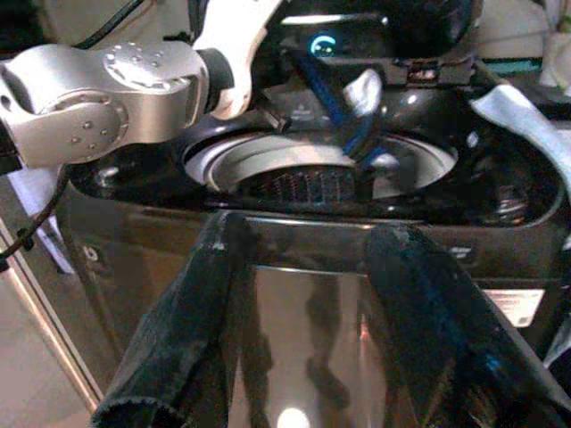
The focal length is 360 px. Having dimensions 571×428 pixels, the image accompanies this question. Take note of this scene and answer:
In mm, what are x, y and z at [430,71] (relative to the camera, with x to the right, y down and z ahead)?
(242, -234, 600)

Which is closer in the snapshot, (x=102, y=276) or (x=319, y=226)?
(x=319, y=226)

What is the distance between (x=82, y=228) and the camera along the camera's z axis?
16.64 inches

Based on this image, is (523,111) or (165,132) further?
(523,111)

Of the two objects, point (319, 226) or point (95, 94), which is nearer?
point (95, 94)

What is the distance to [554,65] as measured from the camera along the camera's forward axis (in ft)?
3.48

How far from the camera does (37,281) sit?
462 millimetres

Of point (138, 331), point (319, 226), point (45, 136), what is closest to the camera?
point (138, 331)

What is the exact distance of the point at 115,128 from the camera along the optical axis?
20.7 centimetres

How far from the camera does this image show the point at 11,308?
0.46 meters

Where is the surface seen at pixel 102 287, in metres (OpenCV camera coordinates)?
(-0.240, 0.100, 0.465)

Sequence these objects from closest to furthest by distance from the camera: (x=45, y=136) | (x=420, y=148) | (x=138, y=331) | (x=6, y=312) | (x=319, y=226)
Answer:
(x=138, y=331), (x=45, y=136), (x=319, y=226), (x=6, y=312), (x=420, y=148)

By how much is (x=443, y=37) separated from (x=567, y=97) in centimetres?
65.9

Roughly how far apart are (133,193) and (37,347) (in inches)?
11.07

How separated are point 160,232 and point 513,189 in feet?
1.22

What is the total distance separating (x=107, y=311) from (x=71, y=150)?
0.37 meters

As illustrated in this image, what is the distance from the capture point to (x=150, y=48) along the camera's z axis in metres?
0.22

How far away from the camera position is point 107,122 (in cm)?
20.1

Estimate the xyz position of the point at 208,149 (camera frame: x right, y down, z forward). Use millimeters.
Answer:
(-152, -121, 702)

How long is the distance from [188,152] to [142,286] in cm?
28.8

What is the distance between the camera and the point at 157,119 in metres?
0.22

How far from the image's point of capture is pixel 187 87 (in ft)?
0.72

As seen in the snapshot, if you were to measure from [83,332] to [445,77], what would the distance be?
2.309ft
